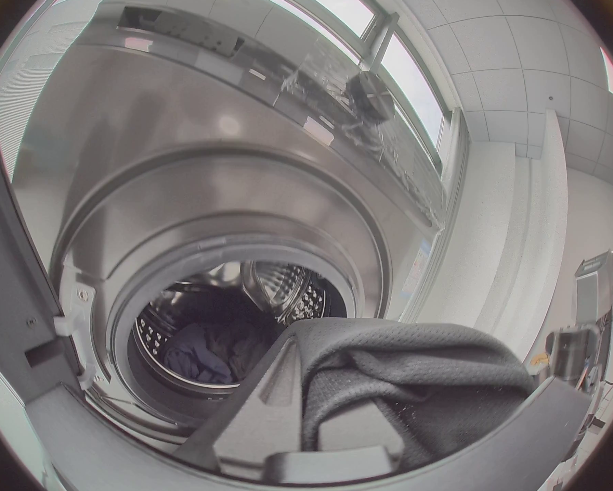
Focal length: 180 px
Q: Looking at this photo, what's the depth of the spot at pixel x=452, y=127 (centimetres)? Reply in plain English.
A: Measured from the camera, the spot at pixel x=452, y=127 is 136.2 cm away.
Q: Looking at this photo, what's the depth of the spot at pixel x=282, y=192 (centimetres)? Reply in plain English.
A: Measured from the camera, the spot at pixel x=282, y=192 is 15.3 cm away.
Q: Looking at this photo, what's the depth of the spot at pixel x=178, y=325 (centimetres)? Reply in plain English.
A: Measured from the camera, the spot at pixel x=178, y=325 is 36.5 cm away.
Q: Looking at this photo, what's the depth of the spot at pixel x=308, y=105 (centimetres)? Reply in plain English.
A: Measured from the camera, the spot at pixel x=308, y=105 is 12.8 cm away.
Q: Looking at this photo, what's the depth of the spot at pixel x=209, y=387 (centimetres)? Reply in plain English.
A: Measured from the camera, the spot at pixel x=209, y=387 is 24.5 cm away.
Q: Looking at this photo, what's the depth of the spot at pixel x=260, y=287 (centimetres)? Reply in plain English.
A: Measured from the camera, the spot at pixel x=260, y=287 is 48.0 cm away.
